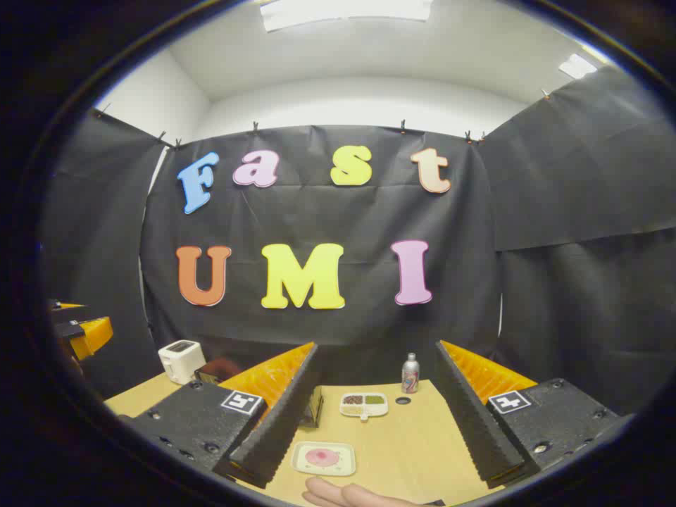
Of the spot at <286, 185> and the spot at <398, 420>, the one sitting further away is the spot at <286, 185>.
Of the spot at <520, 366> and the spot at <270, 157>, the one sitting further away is the spot at <270, 157>.
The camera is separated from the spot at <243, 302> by 0.90 metres.
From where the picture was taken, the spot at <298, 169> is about 1.01 metres away.
